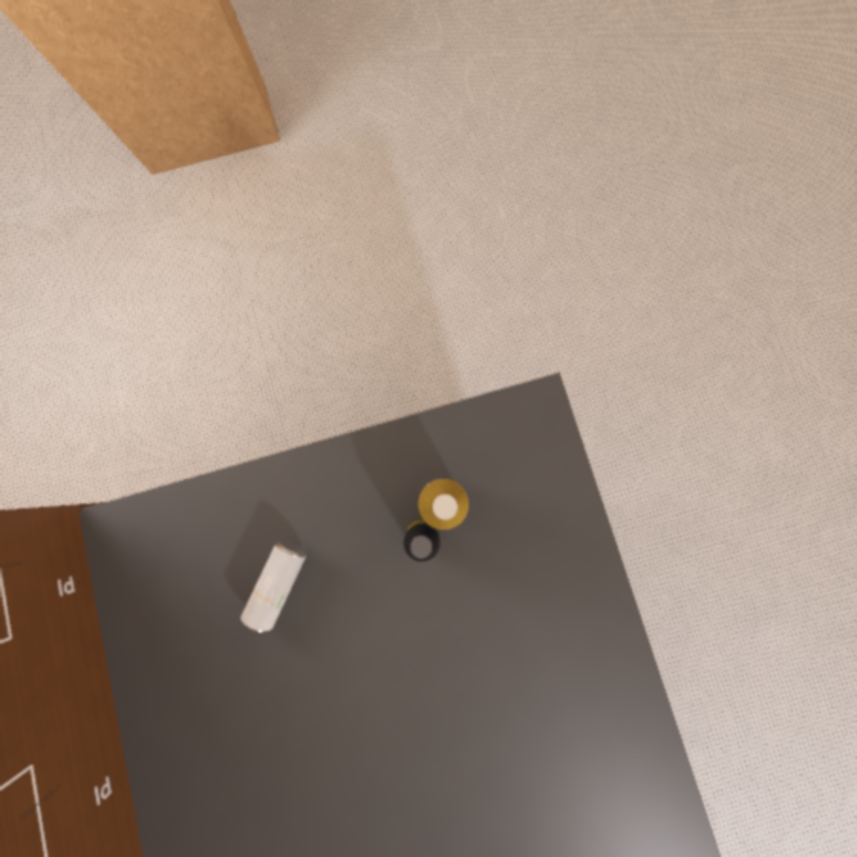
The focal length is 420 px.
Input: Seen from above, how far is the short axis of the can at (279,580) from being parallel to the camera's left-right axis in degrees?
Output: 26
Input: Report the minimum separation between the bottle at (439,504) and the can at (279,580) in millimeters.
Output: 209
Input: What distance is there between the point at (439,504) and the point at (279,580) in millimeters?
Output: 327
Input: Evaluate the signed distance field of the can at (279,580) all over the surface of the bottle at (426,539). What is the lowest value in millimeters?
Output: 169
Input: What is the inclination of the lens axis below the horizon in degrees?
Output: 83
